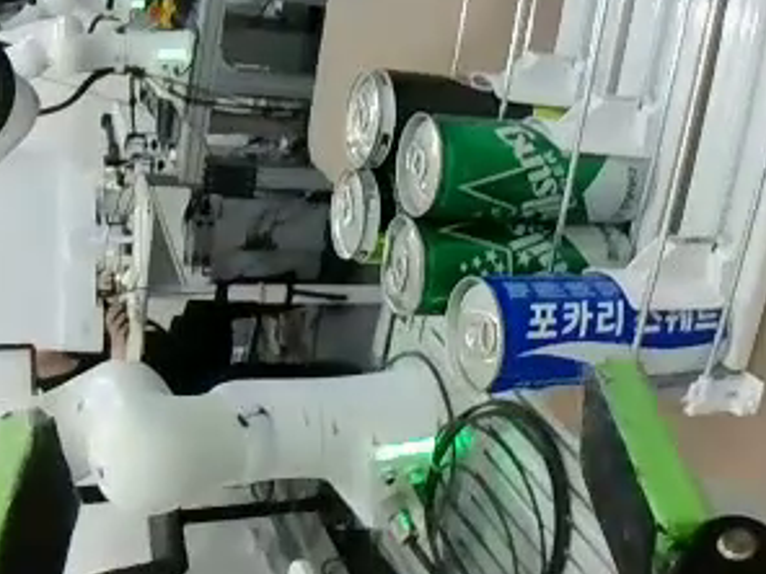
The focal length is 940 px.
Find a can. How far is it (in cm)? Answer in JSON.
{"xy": [518, 332], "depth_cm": 39.1}
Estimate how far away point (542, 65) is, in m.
0.557
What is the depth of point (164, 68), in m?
2.719
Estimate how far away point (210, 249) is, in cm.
365.6
